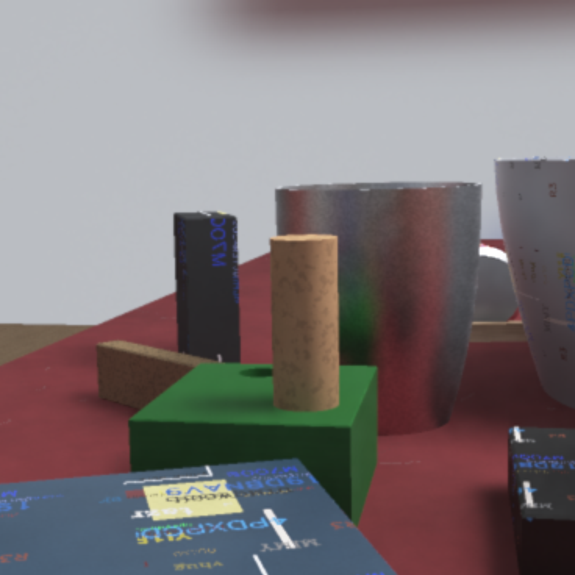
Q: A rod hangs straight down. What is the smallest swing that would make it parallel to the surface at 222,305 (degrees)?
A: About 0 degrees
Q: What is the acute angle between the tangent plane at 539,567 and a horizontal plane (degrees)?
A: About 90 degrees
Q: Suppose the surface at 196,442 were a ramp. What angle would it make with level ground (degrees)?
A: About 90 degrees
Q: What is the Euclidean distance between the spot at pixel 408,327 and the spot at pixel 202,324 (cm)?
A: About 16 cm
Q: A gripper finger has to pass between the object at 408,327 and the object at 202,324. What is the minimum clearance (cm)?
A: About 8 cm
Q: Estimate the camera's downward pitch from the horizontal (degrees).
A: About 7 degrees
